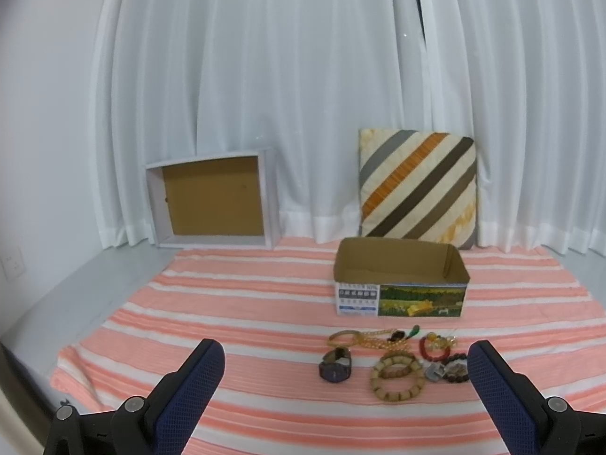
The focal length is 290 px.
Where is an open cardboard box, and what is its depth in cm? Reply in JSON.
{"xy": [401, 272], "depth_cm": 76.3}
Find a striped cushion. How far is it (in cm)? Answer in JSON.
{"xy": [418, 188], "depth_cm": 84.5}
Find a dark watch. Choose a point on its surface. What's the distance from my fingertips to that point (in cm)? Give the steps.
Where the fingertips would meet: at (344, 334), depth ~ 13.1 cm
Dark watch: at (337, 365), depth ~ 42.7 cm
Forward = object depth - fingertip depth = 42.7 - 13.1 = 29.6 cm
Right of the fingertips ~ -1.1 cm
Down from the fingertips ~ 12.9 cm
Distance = sqrt(forward**2 + right**2 + down**2) = sqrt(29.6**2 + (-1.1)**2 + 12.9**2) = 32.3 cm
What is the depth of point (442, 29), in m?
0.673
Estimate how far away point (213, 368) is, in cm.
9.6
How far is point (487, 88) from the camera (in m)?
0.719
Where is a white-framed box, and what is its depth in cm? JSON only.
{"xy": [213, 200], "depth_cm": 93.4}
